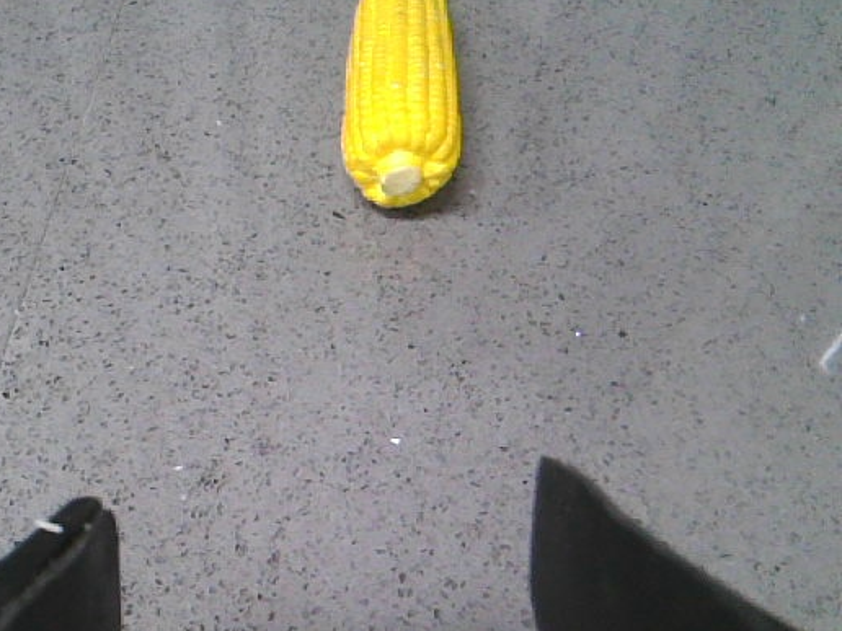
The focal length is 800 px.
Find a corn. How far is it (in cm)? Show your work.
Position in the image: (402, 124)
Endpoints: (346, 82), (457, 82)
Size in pixels = 457 − 346 = 111 px
Real size ≈ 4.8 cm
Distance from the camera = focal length × real size / size in pixels = 800 × 4.8 / 111 = 34.6 cm
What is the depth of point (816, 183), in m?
0.365
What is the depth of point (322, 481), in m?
0.277
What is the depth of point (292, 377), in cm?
30.1
